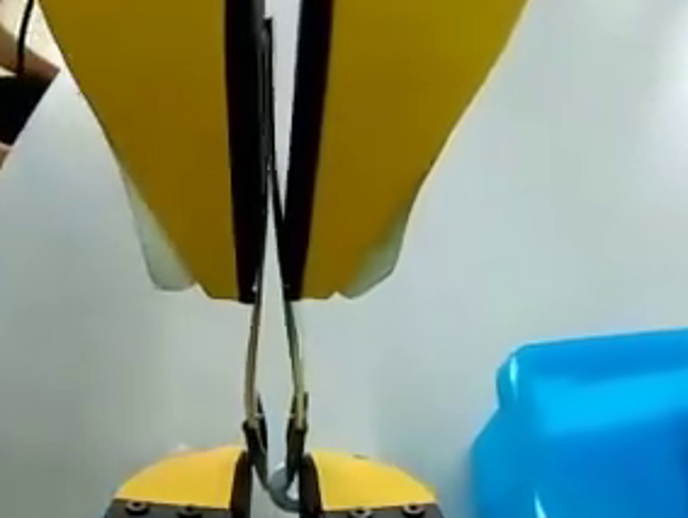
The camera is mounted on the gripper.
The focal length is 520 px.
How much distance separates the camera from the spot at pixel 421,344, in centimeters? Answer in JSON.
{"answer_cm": 19.1}
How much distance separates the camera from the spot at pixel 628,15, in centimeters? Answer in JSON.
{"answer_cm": 49.4}
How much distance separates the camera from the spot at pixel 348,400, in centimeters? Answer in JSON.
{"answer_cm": 17.3}
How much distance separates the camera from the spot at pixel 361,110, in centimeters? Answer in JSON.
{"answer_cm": 4.9}
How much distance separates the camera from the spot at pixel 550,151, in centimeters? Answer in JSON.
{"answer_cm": 28.2}
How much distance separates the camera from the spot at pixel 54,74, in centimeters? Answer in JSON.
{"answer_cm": 69.3}
